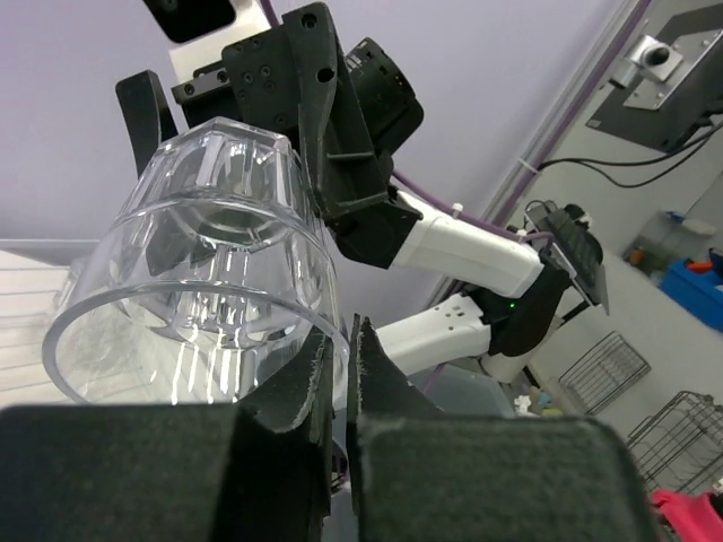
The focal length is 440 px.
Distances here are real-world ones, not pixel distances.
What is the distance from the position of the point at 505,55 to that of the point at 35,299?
71.4 cm

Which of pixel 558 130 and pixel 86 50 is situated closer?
pixel 86 50

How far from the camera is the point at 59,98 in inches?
22.44

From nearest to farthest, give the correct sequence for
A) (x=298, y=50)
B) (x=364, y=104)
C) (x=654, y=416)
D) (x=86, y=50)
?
(x=298, y=50) < (x=364, y=104) < (x=86, y=50) < (x=654, y=416)

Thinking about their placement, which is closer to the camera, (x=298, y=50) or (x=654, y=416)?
(x=298, y=50)

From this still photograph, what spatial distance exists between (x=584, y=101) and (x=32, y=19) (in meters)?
0.734

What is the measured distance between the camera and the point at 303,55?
0.202 m

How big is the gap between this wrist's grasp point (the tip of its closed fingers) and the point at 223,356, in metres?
0.044

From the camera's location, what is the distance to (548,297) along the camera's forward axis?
0.465 meters

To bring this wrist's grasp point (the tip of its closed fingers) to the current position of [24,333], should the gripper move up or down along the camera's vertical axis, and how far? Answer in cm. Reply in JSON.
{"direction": "down", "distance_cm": 4.6}

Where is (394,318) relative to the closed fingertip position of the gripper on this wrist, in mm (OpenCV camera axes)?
(58, 60, 693)

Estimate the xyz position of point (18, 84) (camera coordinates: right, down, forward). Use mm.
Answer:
(-446, -243, 555)

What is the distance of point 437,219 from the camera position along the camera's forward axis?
0.384 metres

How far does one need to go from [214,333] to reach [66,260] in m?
0.668

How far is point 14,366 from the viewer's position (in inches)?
18.86

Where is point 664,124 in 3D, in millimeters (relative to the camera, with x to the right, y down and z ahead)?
(393, -199, 578)

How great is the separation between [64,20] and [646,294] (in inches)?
109.67

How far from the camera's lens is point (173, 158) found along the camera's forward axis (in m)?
0.145

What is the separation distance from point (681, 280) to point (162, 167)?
280.7 cm

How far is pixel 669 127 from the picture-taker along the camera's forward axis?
1.868 ft

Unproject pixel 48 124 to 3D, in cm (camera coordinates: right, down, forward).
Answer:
(-43.0, -20.1, 58.3)

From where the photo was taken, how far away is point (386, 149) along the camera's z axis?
32.5cm

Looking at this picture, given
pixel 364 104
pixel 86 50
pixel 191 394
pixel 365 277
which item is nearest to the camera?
pixel 191 394

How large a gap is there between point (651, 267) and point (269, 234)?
3029 mm

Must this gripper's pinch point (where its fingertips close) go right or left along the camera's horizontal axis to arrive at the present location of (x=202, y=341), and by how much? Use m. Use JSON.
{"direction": "left", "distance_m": 0.049}

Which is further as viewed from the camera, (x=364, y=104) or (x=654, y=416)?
(x=654, y=416)

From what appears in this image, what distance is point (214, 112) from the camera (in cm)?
24.2
